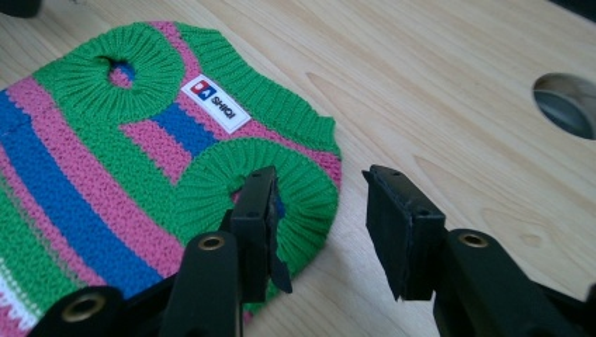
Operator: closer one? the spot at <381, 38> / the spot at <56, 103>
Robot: The spot at <56, 103> sits closer.
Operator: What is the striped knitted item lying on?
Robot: A light wood-grain surface
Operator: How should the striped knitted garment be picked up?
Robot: Gently pinch a fold of the fabric and lift slowly so the knit doesn't snag or stretch.
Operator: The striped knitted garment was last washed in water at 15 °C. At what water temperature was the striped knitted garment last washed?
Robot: 15 °C
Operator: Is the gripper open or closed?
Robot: The gripper is open, with a gap between its two black jaws.
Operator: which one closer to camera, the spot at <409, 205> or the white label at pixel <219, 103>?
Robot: The nearer one is the spot at <409, 205>.
